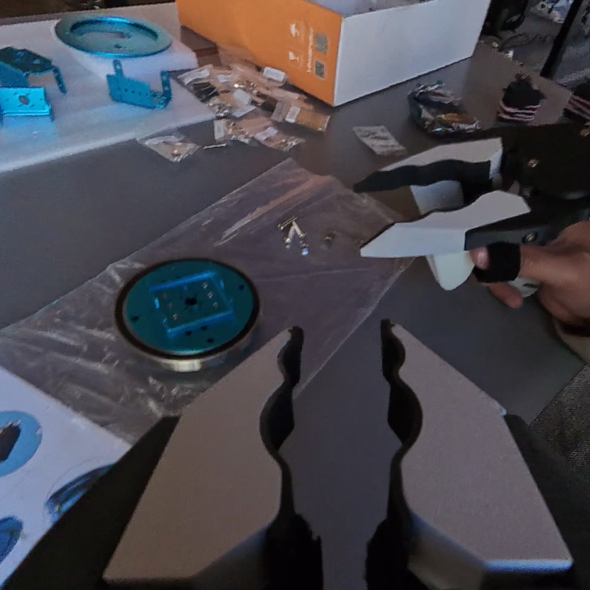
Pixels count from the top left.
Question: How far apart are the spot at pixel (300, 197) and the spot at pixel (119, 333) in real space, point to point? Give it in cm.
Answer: 20.6

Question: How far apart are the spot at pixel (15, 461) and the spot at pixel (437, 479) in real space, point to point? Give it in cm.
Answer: 24.6

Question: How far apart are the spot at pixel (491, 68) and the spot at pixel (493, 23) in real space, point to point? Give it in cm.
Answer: 182.1

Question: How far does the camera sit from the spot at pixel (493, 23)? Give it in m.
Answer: 2.157

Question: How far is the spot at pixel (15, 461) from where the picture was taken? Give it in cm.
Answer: 23.6

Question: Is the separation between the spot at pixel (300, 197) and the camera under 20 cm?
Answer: nope

